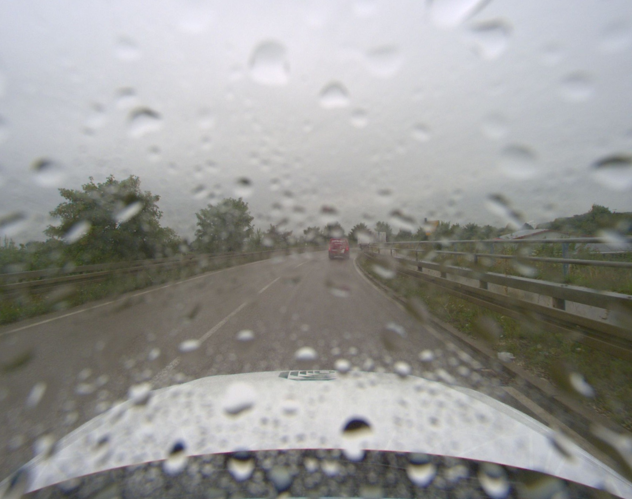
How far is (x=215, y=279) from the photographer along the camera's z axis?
567 inches

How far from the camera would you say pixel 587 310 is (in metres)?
4.68

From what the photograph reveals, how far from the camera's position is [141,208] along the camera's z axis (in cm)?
1823

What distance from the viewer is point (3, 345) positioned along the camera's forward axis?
16.6ft

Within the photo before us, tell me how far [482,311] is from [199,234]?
29.7 metres

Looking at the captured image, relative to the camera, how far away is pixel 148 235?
17.5 m

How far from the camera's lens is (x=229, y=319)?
22.4ft

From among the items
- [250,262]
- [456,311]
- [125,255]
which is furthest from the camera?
[250,262]

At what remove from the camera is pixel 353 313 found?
7.44 meters

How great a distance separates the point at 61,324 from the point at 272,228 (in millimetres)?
44267

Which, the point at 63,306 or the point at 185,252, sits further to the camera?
the point at 185,252

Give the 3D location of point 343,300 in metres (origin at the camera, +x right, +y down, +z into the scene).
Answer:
(0.70, 1.32, 9.11)

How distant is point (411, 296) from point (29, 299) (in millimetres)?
9054

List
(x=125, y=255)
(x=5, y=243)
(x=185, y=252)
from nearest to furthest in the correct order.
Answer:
1. (x=5, y=243)
2. (x=125, y=255)
3. (x=185, y=252)

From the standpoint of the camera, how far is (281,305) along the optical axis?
8197 mm

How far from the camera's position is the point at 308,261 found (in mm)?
26983

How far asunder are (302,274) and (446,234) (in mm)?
44812

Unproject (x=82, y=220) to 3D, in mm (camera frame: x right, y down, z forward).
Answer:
(-11499, -1419, 16317)

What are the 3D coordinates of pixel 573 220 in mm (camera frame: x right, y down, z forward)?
(59729, -6806, 82035)

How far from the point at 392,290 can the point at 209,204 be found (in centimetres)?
2673

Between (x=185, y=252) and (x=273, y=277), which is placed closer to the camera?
(x=273, y=277)

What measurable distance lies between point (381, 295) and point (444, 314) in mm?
3342

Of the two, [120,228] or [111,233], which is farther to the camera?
[120,228]
